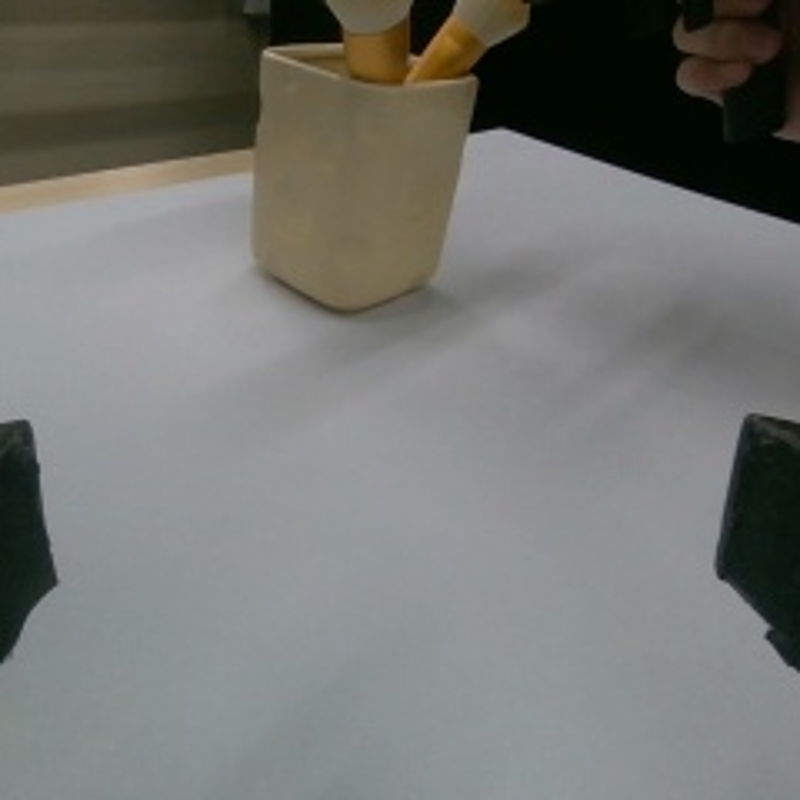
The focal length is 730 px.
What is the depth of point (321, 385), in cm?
30.7
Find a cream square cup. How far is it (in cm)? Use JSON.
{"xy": [361, 141], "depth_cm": 30.5}
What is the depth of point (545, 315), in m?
0.38
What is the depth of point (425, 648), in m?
0.20
